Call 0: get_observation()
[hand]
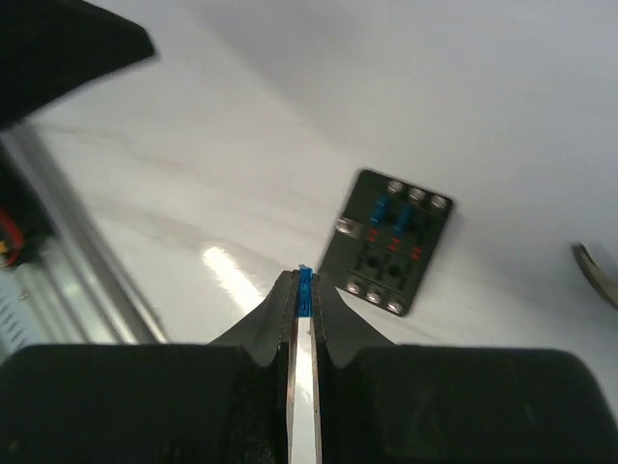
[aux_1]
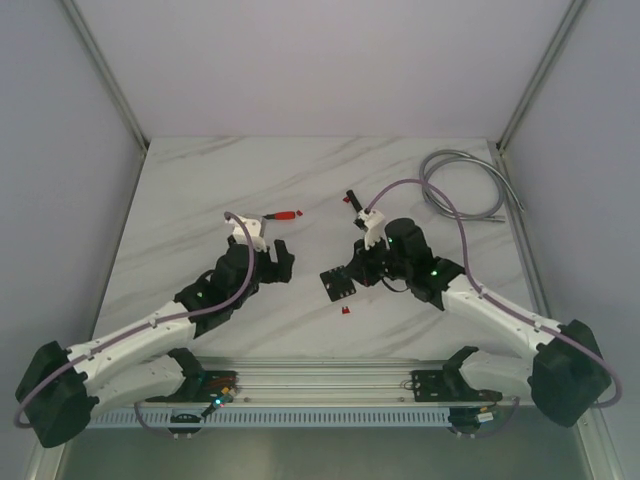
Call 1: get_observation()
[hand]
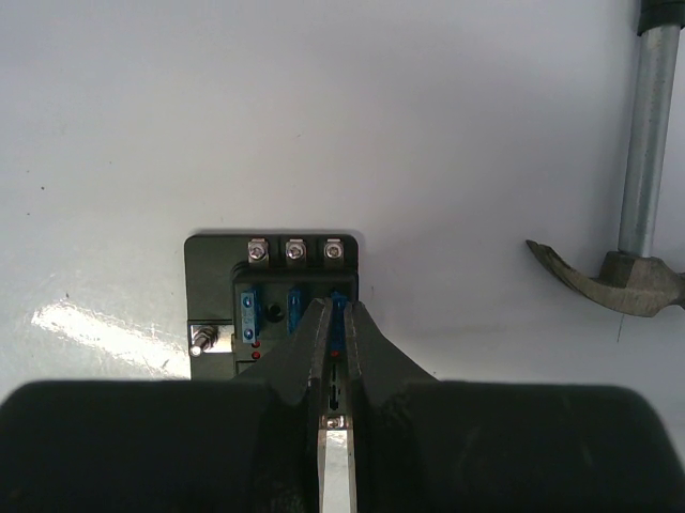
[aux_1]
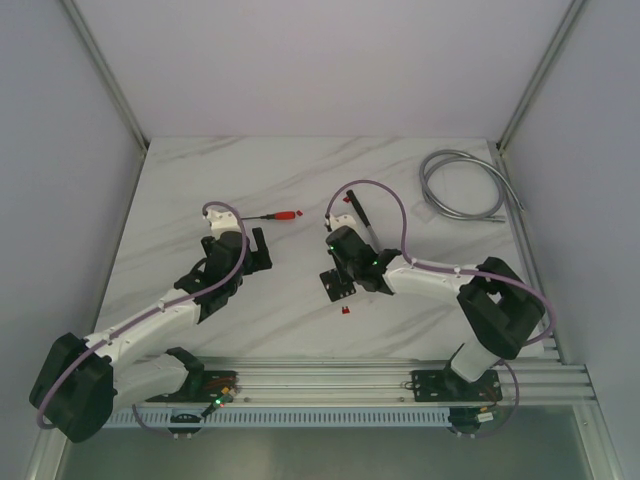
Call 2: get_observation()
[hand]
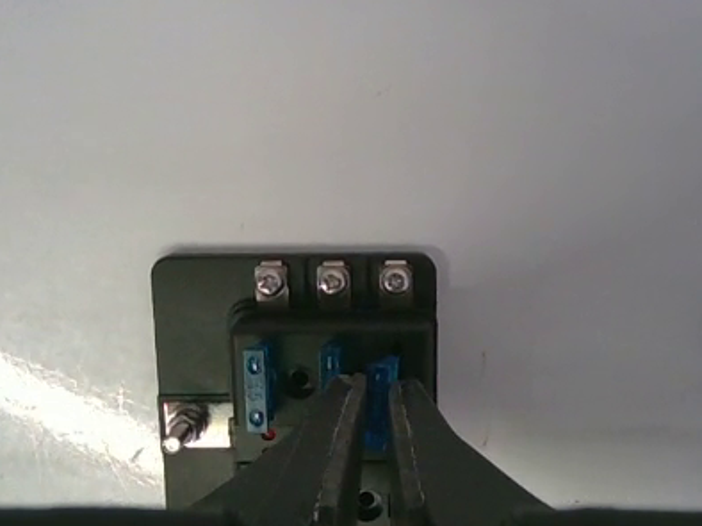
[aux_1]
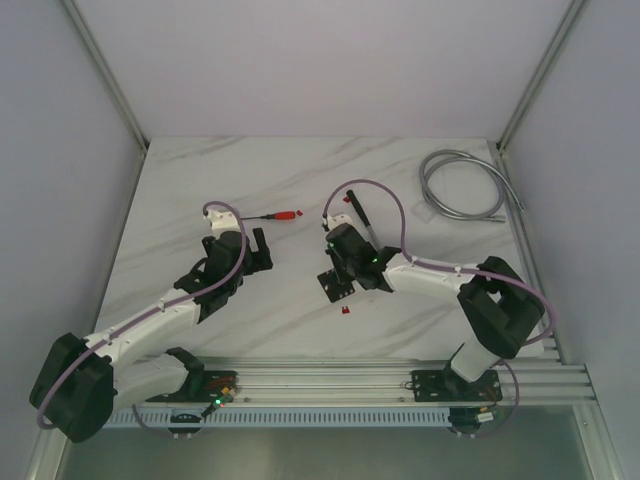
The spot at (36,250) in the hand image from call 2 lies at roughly 177 millimeters from the camera.
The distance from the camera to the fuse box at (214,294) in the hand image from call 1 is 173 millimeters.
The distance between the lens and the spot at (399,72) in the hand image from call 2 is 167 millimeters.
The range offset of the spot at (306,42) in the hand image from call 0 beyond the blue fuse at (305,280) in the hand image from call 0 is 172 millimeters.
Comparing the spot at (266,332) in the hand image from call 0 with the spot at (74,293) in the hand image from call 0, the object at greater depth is the spot at (74,293) in the hand image from call 0.
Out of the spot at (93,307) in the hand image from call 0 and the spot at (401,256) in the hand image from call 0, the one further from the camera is the spot at (93,307) in the hand image from call 0.
